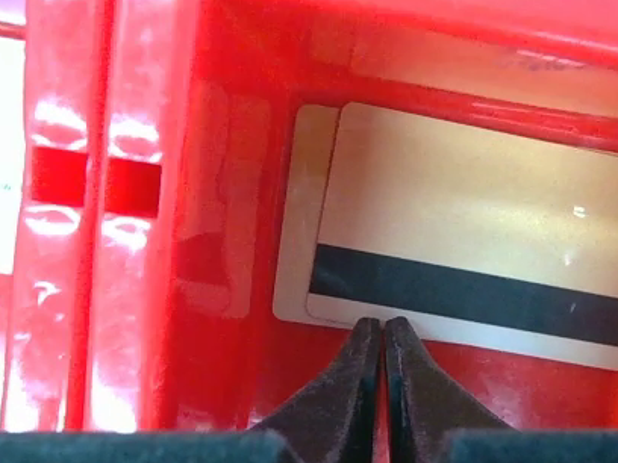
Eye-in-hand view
How long would a straight line from the spot at [56, 201] to the gold-brown credit card at [499, 236] be? (in centimetres) 10.3
What distance separates the gold-brown credit card at [499, 236] from the camera? (in centimetres) 14.4
For the spot at [447, 188] and the spot at [162, 244], whose distance to the camera is larger? spot at [447, 188]
